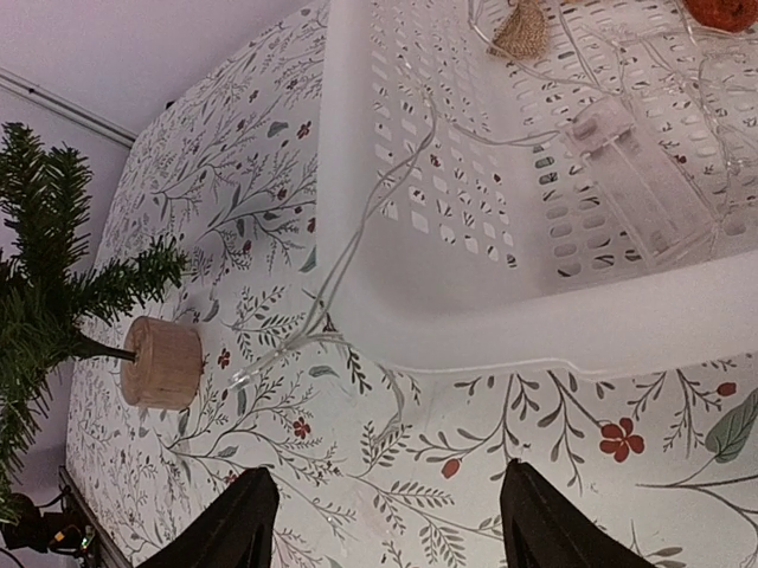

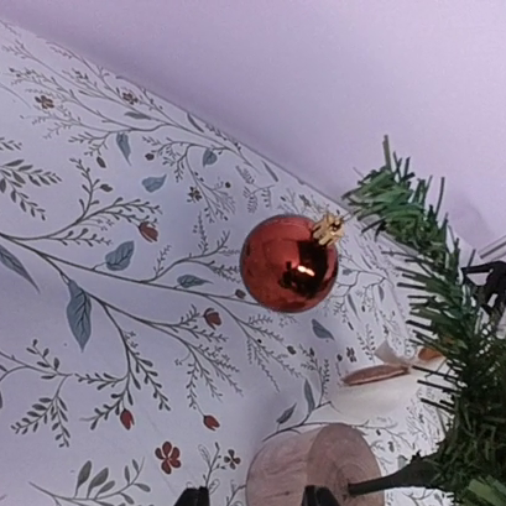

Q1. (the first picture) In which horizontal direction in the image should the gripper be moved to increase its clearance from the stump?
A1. Right

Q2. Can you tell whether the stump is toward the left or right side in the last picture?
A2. Right

